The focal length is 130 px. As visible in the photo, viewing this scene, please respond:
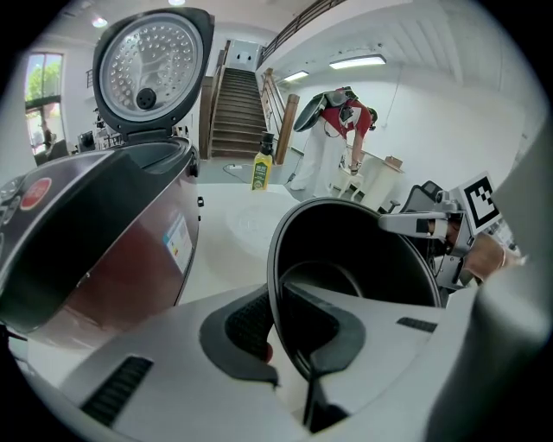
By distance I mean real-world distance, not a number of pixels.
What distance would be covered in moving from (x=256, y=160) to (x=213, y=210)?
0.598 feet

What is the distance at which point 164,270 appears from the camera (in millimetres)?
88

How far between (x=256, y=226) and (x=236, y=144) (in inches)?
97.77

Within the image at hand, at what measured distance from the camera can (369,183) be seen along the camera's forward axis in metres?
1.806

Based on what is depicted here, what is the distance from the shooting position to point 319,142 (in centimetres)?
128.3

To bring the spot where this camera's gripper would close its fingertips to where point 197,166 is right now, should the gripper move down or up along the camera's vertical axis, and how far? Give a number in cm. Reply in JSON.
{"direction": "up", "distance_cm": 12.6}

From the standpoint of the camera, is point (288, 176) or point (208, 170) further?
point (288, 176)

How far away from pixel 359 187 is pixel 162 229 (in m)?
2.558

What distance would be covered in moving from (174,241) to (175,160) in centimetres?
8.6

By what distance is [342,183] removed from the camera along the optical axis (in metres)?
2.080

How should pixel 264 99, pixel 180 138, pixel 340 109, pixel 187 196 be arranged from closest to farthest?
pixel 187 196 → pixel 180 138 → pixel 340 109 → pixel 264 99

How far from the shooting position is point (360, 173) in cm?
192.8

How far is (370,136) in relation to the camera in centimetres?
176.8

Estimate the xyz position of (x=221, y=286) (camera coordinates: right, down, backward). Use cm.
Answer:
(-9.2, 11.2, -19.6)

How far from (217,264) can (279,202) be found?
0.259 metres

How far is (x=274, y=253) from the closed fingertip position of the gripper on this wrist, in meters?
0.026

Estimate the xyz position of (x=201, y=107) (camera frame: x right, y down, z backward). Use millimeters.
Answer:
(-1066, -1615, -1364)

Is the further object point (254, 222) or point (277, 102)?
point (277, 102)

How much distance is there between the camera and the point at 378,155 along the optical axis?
1.720 m

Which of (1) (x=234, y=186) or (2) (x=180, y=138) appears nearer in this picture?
(2) (x=180, y=138)

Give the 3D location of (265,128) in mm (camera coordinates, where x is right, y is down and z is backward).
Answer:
(-240, -2084, -2593)

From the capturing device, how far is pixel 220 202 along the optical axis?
36.9cm

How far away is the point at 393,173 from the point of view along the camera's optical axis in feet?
4.378

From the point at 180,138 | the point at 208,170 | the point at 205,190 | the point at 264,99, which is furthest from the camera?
the point at 264,99

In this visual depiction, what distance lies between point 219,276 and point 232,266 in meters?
0.029

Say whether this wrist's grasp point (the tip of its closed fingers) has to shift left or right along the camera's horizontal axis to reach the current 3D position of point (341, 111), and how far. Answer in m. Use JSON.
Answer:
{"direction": "right", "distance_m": 0.588}

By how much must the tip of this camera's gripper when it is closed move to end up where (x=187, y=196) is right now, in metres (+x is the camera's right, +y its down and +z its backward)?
(-0.115, -0.082, -0.030)
